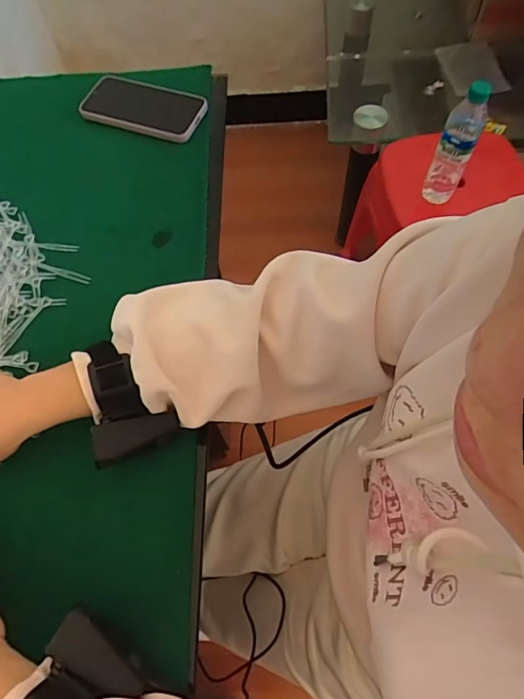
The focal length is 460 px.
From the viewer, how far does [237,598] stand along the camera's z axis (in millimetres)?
625

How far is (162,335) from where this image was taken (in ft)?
1.240

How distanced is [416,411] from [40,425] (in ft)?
0.968

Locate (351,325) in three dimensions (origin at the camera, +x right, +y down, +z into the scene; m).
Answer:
(0.069, -0.018, 0.354)

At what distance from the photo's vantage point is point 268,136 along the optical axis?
5.107ft

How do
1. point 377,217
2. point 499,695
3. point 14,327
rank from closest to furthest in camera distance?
point 499,695 → point 14,327 → point 377,217

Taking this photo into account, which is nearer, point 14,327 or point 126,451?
point 126,451

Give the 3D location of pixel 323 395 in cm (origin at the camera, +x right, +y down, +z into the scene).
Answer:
(5.5, 4.1, 41.6)

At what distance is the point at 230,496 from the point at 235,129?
1367mm

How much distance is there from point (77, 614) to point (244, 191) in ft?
4.448

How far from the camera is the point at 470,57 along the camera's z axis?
106.8cm

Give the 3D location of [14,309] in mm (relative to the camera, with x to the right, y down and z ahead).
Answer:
(-260, -42, 482)

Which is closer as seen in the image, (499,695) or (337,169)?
(499,695)

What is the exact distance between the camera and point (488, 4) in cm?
96.9

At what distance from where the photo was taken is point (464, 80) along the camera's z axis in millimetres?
1108

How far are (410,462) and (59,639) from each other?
0.868 ft

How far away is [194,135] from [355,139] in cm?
56.0

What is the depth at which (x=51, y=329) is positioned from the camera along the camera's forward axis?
474 millimetres

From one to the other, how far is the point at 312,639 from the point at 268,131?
1.493 m

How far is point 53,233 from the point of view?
524 millimetres

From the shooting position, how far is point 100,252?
513 millimetres

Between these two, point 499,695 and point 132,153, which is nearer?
point 499,695

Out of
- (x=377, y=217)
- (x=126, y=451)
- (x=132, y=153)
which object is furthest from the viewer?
(x=377, y=217)
